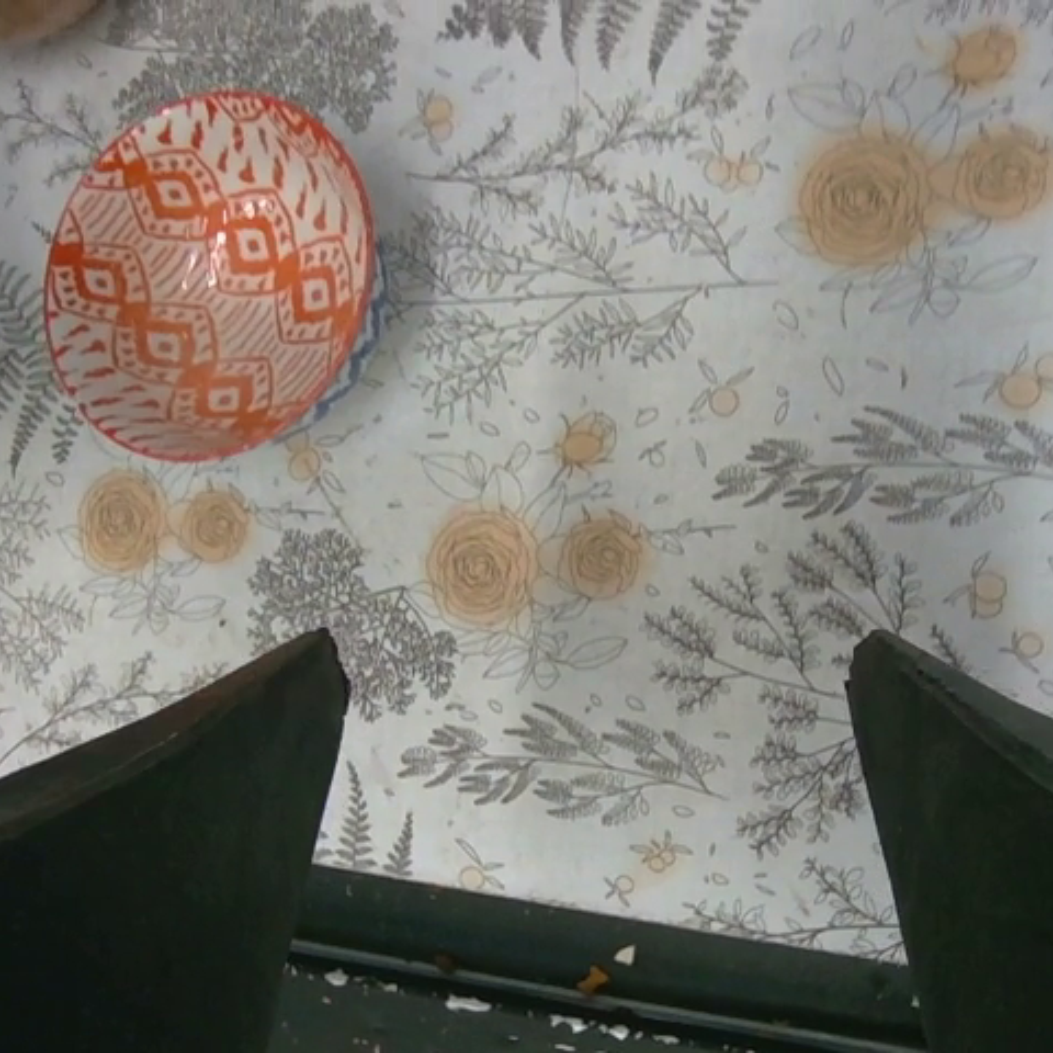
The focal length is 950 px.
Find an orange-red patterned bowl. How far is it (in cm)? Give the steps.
Position in the image: (211, 264)
Opposite edges: (47, 276), (371, 276)
Apparent size = 371 − 47 = 324 px
True size ≈ 10.4 cm
Depth = focal length × true size / apparent size = 950 × 10.4 / 324 = 30.5 cm
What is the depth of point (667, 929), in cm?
30.6
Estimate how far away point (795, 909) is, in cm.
29.0
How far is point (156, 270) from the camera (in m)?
0.33
